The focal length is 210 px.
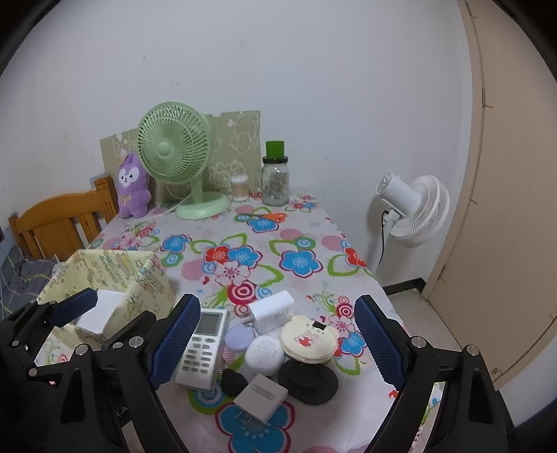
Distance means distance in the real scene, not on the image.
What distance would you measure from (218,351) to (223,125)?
2.066 ft

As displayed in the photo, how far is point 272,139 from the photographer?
0.650 m

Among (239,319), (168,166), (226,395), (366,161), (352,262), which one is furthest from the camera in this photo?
(366,161)

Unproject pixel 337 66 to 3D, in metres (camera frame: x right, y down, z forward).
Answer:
(0.204, -0.581, 0.527)

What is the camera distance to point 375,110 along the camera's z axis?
0.622 m

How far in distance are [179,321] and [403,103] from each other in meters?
0.945

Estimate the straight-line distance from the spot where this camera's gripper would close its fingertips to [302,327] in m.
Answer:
0.155

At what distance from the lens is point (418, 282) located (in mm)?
1214

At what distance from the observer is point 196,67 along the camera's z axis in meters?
0.477

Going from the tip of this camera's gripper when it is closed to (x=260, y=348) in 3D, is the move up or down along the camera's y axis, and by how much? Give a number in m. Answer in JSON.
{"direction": "down", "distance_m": 0.093}

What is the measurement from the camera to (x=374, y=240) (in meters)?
0.937

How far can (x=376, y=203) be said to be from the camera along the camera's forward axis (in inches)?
32.76

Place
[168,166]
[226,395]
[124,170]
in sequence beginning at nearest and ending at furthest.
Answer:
[226,395]
[168,166]
[124,170]

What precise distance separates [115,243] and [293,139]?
0.632 meters

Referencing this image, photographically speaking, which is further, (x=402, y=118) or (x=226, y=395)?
(x=402, y=118)

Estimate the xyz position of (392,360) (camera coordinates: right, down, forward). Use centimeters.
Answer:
(4.5, 4.7, 6.4)

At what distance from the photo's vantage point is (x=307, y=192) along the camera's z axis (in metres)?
0.726

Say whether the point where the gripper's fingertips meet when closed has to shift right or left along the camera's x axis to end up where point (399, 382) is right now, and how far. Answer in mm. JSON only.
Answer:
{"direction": "right", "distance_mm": 44}

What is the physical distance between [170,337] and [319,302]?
10.71 inches

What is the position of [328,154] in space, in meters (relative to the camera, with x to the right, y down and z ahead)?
(0.183, -0.299, 0.700)

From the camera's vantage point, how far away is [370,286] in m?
0.338

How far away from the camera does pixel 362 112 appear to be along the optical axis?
0.626 m

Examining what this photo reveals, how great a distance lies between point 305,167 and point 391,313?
1.876 ft

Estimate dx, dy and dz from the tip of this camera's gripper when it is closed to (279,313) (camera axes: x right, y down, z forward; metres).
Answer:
(0.003, 0.058, 0.133)

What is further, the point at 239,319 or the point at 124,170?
the point at 124,170

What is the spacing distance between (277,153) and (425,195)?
0.522 meters

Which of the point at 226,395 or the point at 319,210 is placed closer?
the point at 226,395
